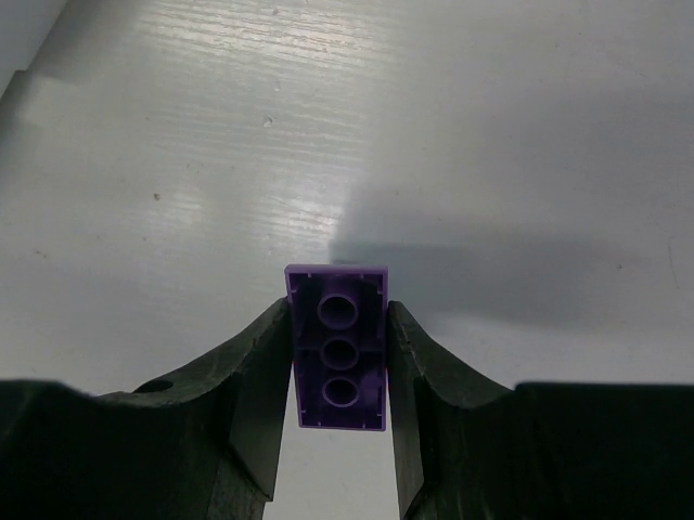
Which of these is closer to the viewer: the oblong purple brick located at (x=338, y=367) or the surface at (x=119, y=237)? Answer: The oblong purple brick located at (x=338, y=367), it seems.
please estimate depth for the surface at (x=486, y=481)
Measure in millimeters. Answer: It's roughly 44 mm from the lens.
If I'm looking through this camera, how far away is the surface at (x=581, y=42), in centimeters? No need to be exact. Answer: Depth: 14 cm.
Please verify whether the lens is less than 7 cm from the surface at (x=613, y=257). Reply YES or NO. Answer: NO
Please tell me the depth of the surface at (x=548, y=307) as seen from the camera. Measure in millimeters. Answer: 175 mm from the camera.
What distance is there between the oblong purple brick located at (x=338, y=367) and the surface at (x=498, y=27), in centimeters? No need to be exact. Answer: Estimated: 13 cm.
